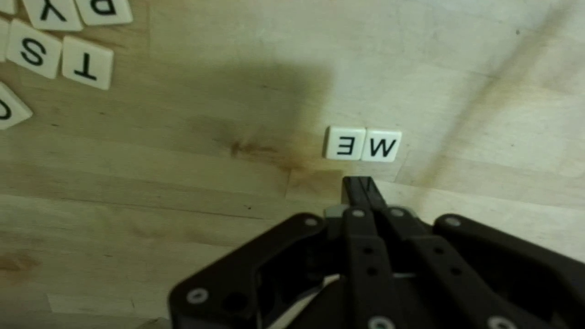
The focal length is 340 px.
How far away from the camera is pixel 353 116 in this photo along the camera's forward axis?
0.556 feet

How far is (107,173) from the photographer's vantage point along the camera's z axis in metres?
0.184

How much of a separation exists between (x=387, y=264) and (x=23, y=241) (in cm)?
22.8

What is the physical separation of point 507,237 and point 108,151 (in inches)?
7.14

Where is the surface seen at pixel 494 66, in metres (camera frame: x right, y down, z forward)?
(0.094, -0.046, 0.156)

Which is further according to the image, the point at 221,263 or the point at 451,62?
the point at 451,62

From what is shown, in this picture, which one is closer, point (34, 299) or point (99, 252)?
point (99, 252)

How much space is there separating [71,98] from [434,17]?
16.7cm

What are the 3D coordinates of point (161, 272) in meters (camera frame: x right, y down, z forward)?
(-0.091, 0.075, 0.234)

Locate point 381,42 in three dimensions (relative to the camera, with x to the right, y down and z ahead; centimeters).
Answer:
(3.9, -5.4, 14.8)

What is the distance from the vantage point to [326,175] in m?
0.191

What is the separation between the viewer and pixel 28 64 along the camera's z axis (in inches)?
5.65

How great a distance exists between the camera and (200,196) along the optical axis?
19.6 cm

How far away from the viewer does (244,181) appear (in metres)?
0.191

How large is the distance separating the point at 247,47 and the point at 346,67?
0.150 ft

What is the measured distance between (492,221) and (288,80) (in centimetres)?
16.4

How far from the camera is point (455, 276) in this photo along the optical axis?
3.41 inches

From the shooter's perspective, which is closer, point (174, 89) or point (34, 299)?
point (174, 89)

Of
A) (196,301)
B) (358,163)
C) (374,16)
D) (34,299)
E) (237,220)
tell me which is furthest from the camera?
(34,299)

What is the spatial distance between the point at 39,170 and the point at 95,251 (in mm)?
66

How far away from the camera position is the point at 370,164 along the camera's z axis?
187 millimetres

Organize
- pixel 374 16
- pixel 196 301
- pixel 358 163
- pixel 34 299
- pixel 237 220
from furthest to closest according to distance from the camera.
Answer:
1. pixel 34 299
2. pixel 237 220
3. pixel 358 163
4. pixel 374 16
5. pixel 196 301

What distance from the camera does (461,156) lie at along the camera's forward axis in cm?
18.6
